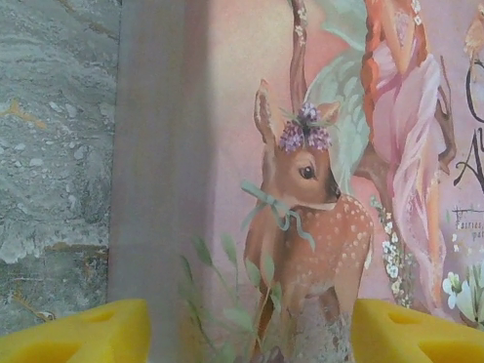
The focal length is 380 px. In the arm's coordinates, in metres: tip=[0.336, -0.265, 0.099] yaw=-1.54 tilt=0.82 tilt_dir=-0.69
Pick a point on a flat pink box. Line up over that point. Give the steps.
Flat pink box: pixel (338, 137)
Where the gripper would land: (250, 320)
Offset right in the picture ≈ 0.025 m
Offset up in the picture ≈ 0.048 m
Picture right, in the arm's axes = (cos(yaw), sin(yaw)) = (cos(-1.54), sin(-1.54)) = (0.031, -1.000)
Picture up, in the arm's axes = (-sin(yaw), cos(yaw)) = (1.000, 0.031)
Move = offset right × picture right + offset up × picture up = 0.025 × (0.031, -1.000) + 0.048 × (1.000, 0.031) = (0.049, -0.024) m
New position = tip + move = (0.336, -0.265) + (0.049, -0.024) = (0.385, -0.289) m
Distance to move = √(0.049² + (-0.024)²) = 0.055 m
Lined up before moving (within 0.02 m)? 0.055 ≥ 0.02, so no
